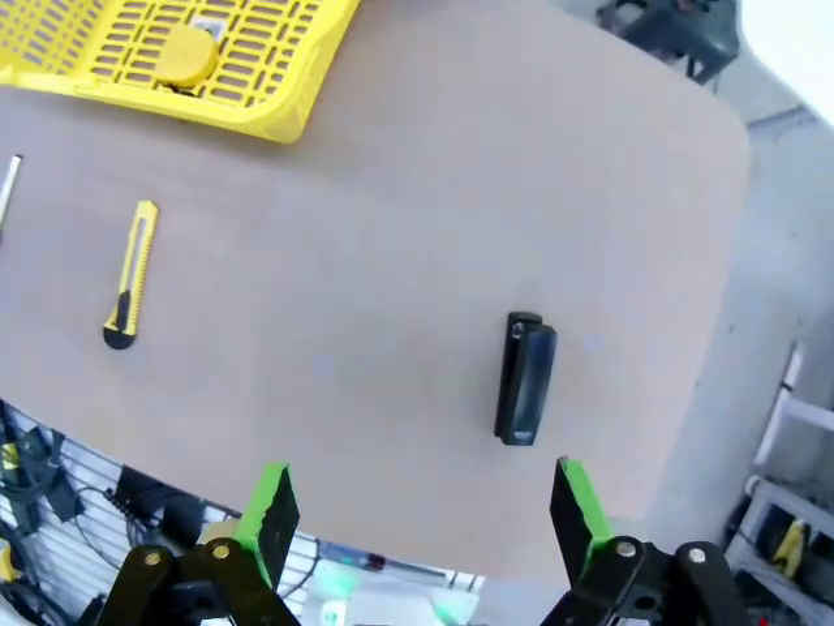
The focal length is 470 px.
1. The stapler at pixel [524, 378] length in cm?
11.8
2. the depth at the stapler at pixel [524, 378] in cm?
38.7
